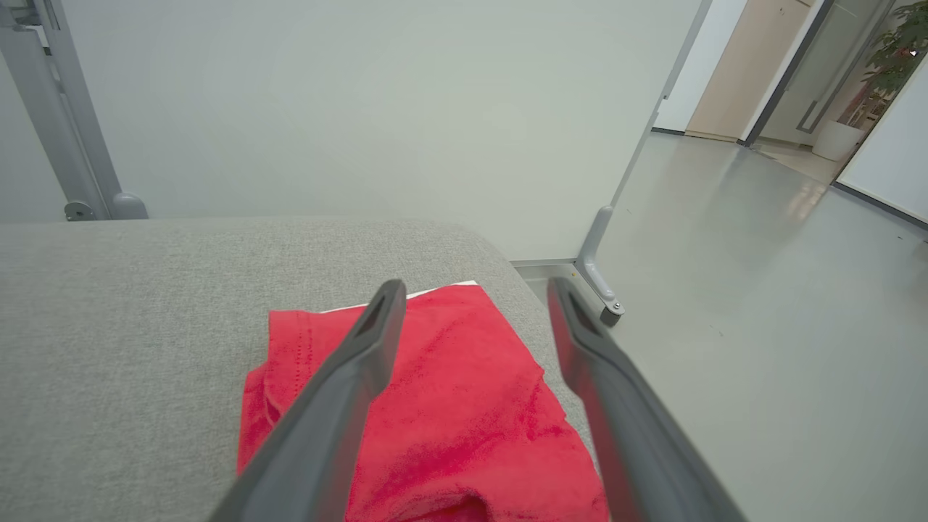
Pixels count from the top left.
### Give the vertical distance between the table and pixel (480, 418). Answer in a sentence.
Pixel (480, 418) is 4.0cm above the table.

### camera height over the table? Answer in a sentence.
The camera is 19.2cm above the table.

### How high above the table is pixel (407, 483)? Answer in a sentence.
Pixel (407, 483) is 3.8cm above the table.

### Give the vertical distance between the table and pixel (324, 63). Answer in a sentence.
Measured up from the table, pixel (324, 63) is at 11.0cm.

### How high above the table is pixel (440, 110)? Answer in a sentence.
Measured up from the table, pixel (440, 110) is at 7.4cm.

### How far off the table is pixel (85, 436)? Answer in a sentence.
Measured up from the table, pixel (85, 436) is at 0.0cm.

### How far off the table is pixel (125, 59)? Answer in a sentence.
Measured up from the table, pixel (125, 59) is at 7.2cm.

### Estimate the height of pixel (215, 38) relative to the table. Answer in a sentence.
Measured up from the table, pixel (215, 38) is at 11.7cm.

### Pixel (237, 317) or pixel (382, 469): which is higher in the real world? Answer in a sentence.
Of pixel (237, 317) and pixel (382, 469), pixel (382, 469) is higher.

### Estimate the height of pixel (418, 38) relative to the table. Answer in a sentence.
Measured up from the table, pixel (418, 38) is at 17.3cm.

